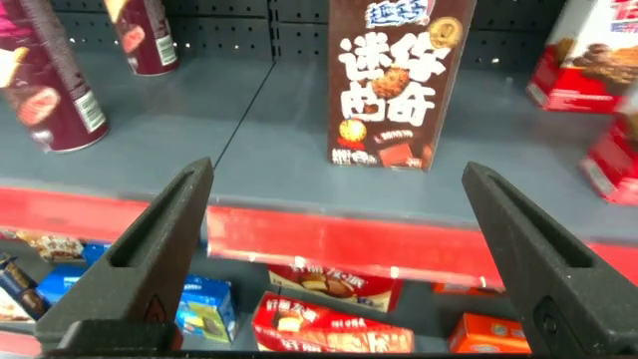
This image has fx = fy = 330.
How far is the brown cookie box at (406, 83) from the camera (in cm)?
22.6
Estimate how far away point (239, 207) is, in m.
0.26
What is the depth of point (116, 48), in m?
0.49
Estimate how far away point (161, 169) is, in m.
0.29
